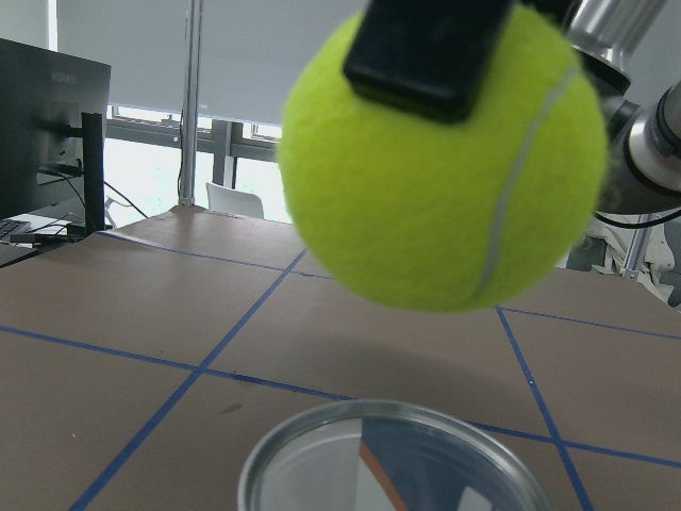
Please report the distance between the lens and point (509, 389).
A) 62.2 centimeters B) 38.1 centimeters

A

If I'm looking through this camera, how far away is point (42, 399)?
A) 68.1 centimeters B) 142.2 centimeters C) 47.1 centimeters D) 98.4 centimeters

C

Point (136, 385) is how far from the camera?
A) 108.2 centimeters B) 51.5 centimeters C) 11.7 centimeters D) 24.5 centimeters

B

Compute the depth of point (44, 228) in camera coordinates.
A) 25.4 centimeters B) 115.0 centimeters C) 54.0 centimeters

B

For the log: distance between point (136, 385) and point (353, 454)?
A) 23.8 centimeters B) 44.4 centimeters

A

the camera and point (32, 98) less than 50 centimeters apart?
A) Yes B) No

B

